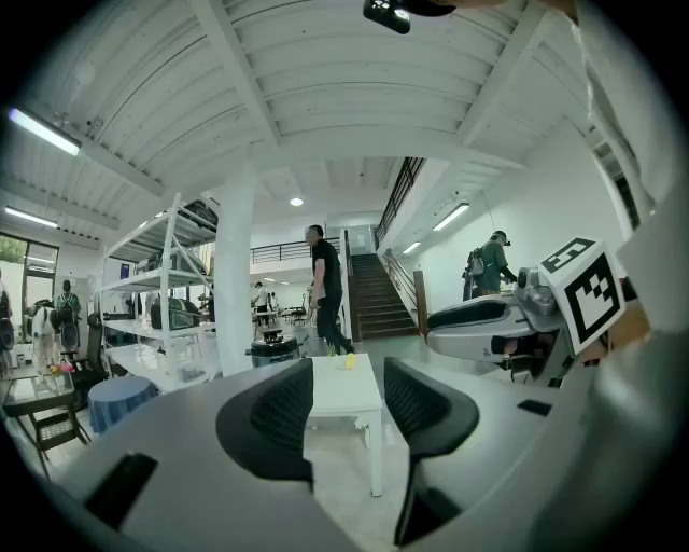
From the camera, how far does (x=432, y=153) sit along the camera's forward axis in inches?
56.31

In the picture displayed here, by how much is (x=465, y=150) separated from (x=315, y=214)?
672.4 cm

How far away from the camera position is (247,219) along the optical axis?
1.41m

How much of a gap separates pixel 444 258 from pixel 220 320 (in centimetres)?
481.5

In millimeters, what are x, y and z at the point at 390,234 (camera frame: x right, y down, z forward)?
(1285, -1302, 4702)

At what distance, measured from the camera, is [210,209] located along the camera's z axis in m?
1.17

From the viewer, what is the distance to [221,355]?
1.10 metres

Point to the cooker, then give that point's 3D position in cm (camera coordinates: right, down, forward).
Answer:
[271,350], at (-36.3, 35.1, 70.4)

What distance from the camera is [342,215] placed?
24.818ft

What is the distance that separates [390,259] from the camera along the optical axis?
517.1cm

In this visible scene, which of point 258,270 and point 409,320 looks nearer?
point 409,320

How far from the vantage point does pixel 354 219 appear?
300.96 inches

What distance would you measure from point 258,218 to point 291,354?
813.4 centimetres

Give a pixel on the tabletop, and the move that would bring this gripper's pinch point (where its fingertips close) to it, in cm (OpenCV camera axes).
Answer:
(346,394), offset (-1.4, 47.2, 53.5)

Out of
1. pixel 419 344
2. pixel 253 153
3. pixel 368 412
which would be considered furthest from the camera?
pixel 419 344

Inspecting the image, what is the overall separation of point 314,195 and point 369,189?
8.438 feet

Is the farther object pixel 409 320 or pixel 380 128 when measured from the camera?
pixel 409 320

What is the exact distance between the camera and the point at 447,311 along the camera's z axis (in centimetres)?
18.6

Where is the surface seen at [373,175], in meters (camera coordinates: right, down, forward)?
(1.050, -4.210, 5.981)
